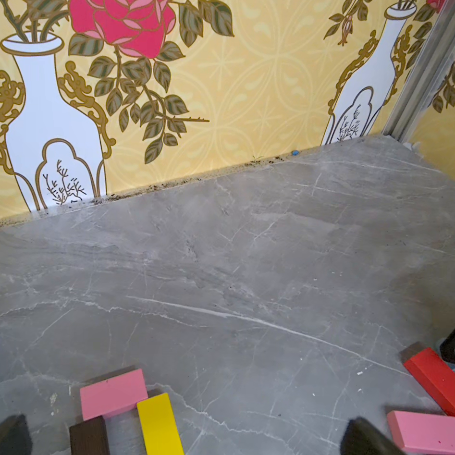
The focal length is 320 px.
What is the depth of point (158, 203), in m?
0.495
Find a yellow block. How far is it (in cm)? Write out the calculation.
Pixel: (156, 414)
Edges: (144, 441), (177, 432)
Span in pixels = sqrt((177 - 144)^2 + (441 - 432)^2) = 34 px
True span ≈ 2.9 cm
Depth = focal length * true span / span in pixels = 320 * 2.9 / 34 = 27.3 cm
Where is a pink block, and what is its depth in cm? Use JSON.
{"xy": [422, 432], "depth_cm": 28.3}
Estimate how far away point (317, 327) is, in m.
0.363
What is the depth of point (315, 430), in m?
0.296
